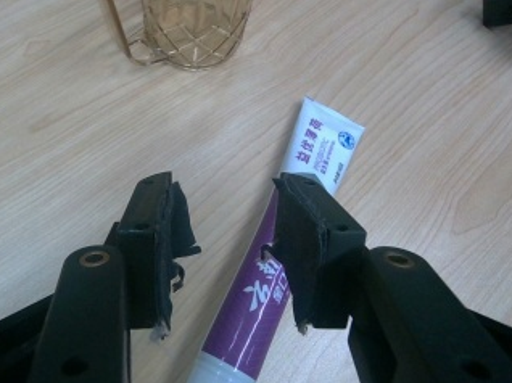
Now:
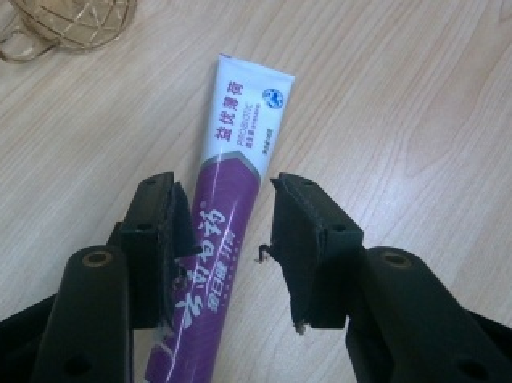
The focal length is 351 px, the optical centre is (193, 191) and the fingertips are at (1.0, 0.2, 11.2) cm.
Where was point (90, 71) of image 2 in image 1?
[191, 85]
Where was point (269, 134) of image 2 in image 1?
[340, 167]
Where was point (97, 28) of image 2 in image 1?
[209, 51]
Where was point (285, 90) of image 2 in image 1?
[357, 137]
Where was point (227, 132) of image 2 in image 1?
[306, 157]
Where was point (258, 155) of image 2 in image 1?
[329, 181]
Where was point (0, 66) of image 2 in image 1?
[117, 64]
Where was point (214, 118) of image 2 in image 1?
[297, 143]
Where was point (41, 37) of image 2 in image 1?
[157, 50]
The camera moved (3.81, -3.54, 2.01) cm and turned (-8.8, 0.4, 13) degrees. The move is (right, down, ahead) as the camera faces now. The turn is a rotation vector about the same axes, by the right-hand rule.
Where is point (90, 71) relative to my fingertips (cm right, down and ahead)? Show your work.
In image 1: (191, 85)
Lens distortion: small
With the camera's turn undone = (191, 85) rotated by (8.8, -0.4, -13) degrees = (157, 27)
Parallax in x = 157 - 90 = 67 px
Pixels from centre = 157 - 193 = -36 px
Depth = (focal length * move right - pixels from centre * move ahead) / parallax = (351 * 3.81 - (-36) * 2.01) / 67 = (1337.31 - (-72.36)) / 67 = 1409.67 / 67 = 21.0 cm
Right of the camera = (x - centre x) * depth / focal length = (90 - 193) * 21.0 / 351 = -6.2 cm
Down from the camera = (y - centre y) * depth / focal length = (71 - 191) * 21.0 / 351 = -7.2 cm
Offset = (right, down, depth) - fingertips = (-6.2, -7.2, 21.0) - (1.0, 0.2, 11.2) = (-7.2, -7.4, 9.8) cm
Between the fingers? no
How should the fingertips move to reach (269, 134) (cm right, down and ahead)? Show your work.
In image 1: (340, 167)
Lens distortion: small
With the camera's turn undone = (340, 167) rotated by (8.8, -0.4, -13) degrees = (326, 79)
Parallax in x = 326 - 269 = 57 px
Pixels from centre = 326 - 193 = 133 px
Depth = (focal length * move right - pixels from centre * move ahead) / parallax = (351 * 3.81 - 133 * 2.01) / 57 = (1337.31 - 267.33) / 57 = 1069.98 / 57 = 18.8 cm
Right of the camera = (x - centre x) * depth / focal length = (269 - 193) * 18.8 / 351 = 4.1 cm
Down from the camera = (y - centre y) * depth / focal length = (134 - 191) * 18.8 / 351 = -3.1 cm
Offset = (right, down, depth) - fingertips = (4.1, -3.1, 18.8) - (1.0, 0.2, 11.2) = (3.1, -3.3, 7.6) cm
Between the fingers? no
